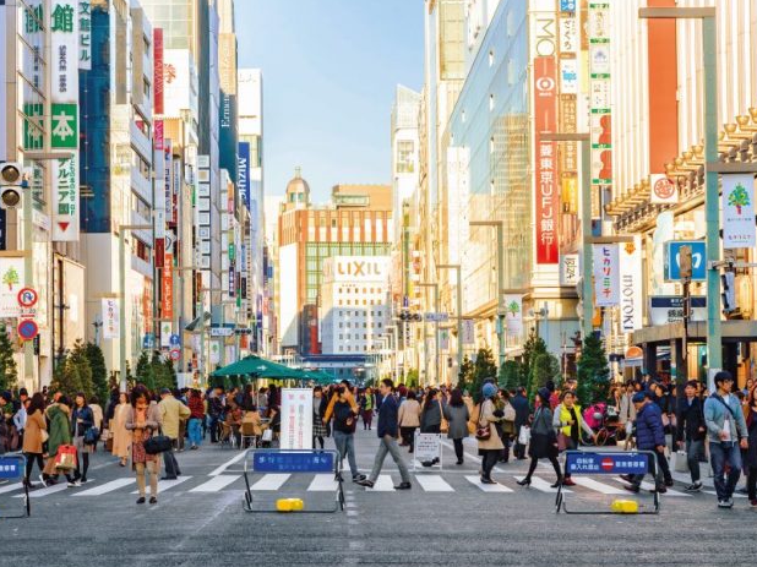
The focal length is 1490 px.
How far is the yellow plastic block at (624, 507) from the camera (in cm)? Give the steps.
Endpoints: (610, 506), (639, 506)
Physical span ≈ 36.0 cm
Span in pixels = 639 - 610 = 29 px
Distance from the camera = focal length · physical span / span in pixels = 1490 · 36.0 / 29 = 1849.7 cm
